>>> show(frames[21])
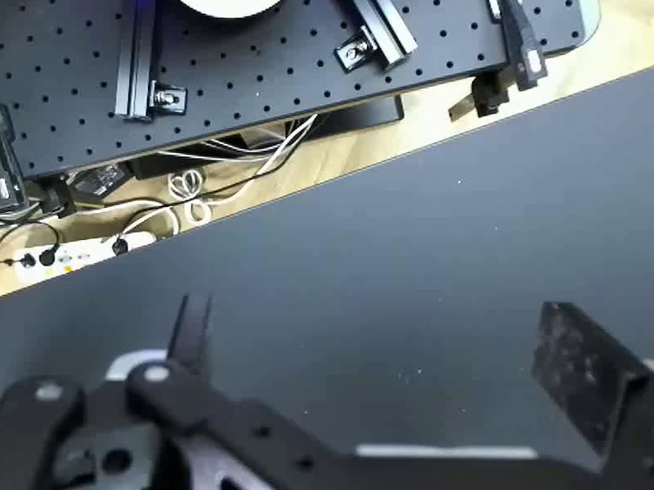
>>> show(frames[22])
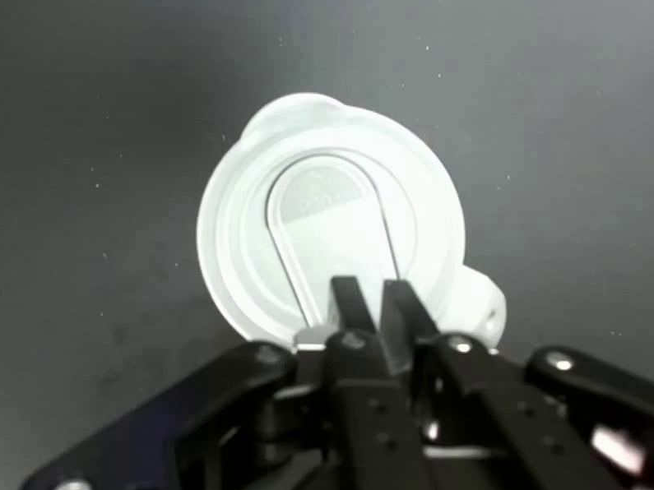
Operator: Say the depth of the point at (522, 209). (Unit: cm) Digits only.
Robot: 44.4
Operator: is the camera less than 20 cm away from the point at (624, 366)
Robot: No.
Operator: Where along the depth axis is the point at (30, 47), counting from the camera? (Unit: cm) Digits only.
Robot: 44.6
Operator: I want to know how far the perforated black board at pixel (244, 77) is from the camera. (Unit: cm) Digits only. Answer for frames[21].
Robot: 60.4
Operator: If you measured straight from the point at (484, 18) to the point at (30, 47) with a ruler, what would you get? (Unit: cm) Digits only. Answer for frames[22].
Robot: 34.4
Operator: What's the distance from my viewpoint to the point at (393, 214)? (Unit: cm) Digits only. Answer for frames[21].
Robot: 60.5
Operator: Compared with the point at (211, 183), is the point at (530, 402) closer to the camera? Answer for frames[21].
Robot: Yes.
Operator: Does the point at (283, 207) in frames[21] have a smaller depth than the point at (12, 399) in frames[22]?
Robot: No.
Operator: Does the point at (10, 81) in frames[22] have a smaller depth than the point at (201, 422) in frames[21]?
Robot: No.
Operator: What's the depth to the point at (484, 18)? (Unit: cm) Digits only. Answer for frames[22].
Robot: 46.1
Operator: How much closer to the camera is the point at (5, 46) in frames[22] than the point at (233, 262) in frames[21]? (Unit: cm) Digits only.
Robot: 15.2
